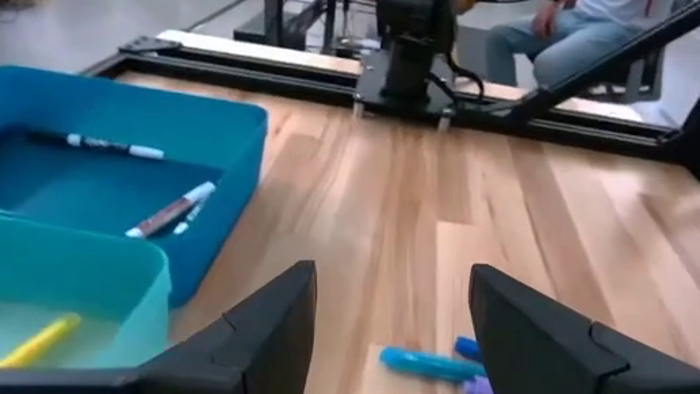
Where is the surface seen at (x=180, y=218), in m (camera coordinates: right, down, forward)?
(-0.134, 0.017, 0.351)

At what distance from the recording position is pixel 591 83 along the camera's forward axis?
49.7cm

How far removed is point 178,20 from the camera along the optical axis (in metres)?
3.163

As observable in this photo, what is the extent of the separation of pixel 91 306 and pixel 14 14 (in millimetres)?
3558

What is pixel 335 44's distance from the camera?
7.396ft

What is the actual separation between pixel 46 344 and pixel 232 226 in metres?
0.143

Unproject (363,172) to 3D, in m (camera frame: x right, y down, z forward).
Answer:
(0.014, -0.024, 0.445)

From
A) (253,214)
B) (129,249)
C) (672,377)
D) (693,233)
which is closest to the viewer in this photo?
(672,377)

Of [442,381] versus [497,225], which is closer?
[442,381]

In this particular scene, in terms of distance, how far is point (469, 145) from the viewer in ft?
1.706

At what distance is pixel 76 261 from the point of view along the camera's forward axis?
0.249 metres

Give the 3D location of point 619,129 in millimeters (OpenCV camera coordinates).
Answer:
(351, -88, 559)

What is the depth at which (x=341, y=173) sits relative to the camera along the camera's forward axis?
1.446 ft

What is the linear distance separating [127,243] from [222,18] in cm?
338.0

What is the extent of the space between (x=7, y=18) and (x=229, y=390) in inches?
145.74

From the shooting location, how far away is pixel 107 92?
0.399 metres

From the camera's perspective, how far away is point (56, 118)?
0.418 metres

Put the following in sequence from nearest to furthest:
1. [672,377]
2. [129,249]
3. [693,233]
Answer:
[672,377] < [129,249] < [693,233]

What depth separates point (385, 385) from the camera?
0.845 feet

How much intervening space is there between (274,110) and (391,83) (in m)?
0.148

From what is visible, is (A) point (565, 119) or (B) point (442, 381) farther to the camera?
(A) point (565, 119)

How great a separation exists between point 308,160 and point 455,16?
0.236 metres
